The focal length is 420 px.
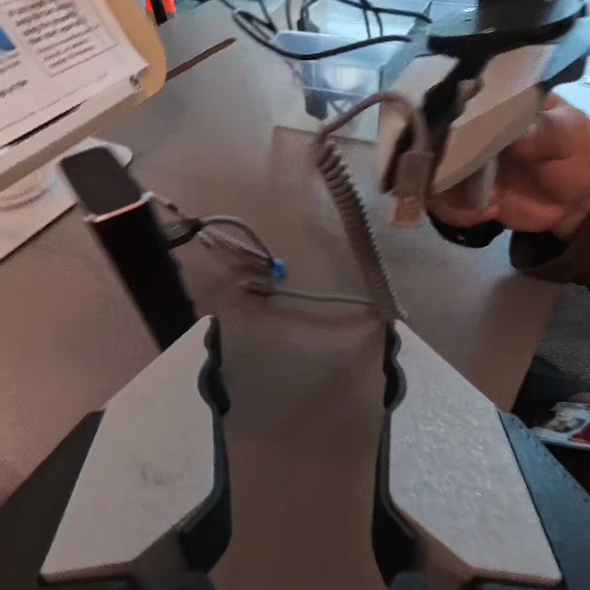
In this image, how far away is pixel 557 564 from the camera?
0.06 meters

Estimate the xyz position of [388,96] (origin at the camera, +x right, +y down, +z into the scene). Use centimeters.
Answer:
(4.3, -8.6, 20.3)

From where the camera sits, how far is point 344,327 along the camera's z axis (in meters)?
0.32

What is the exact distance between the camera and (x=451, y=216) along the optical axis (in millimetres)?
277

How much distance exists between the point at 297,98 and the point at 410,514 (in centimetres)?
57.9

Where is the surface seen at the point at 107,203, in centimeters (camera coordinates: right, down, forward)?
(-6.8, -3.1, 16.2)

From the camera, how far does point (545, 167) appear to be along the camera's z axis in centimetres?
25.4

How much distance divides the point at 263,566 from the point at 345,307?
19.8 cm

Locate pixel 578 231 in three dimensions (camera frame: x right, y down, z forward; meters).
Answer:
(0.202, -0.041, 0.300)

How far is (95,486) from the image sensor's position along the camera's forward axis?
71 mm

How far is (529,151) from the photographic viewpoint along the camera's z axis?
244 mm

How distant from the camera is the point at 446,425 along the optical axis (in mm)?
83

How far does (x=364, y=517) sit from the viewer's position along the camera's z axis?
22.4 centimetres

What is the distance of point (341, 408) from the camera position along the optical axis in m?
0.28
